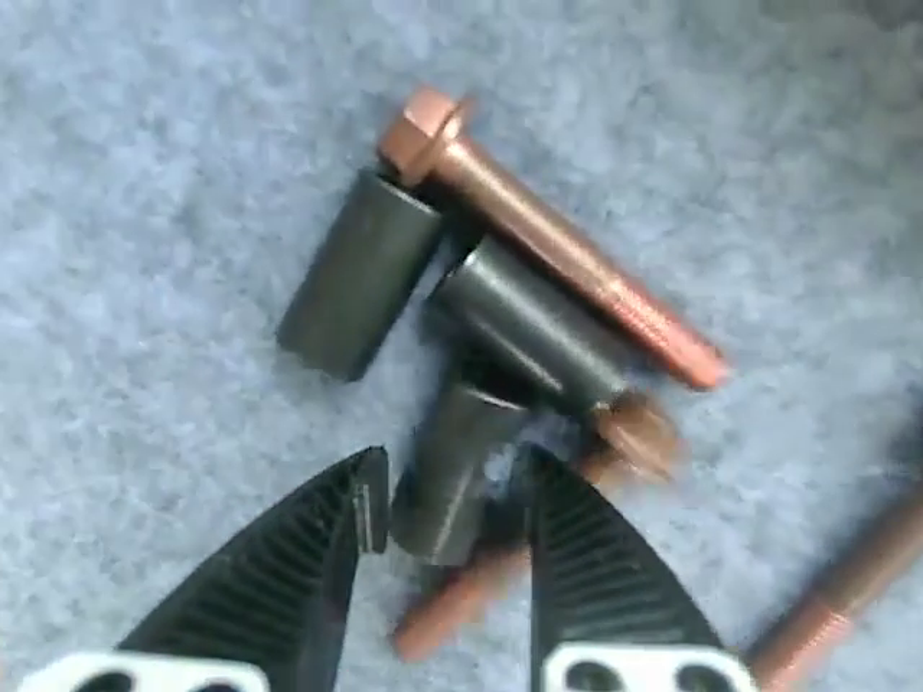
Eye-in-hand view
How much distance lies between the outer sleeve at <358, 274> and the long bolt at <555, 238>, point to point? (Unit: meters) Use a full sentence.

Going straight from the outer sleeve at <358, 274> to the long bolt at <555, 238> covers 0.034 m.

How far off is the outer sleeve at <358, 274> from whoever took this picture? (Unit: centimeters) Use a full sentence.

From where the picture was taken, the outer sleeve at <358, 274> is about 11.0 cm away.

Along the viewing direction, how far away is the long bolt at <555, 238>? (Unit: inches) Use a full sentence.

Relative to the camera, the long bolt at <555, 238> sits at a depth of 4.4 in.

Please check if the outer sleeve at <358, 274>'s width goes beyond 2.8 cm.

nope

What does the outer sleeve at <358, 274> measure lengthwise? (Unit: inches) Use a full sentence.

From one end to the other, the outer sleeve at <358, 274> is roughly 1.4 in.

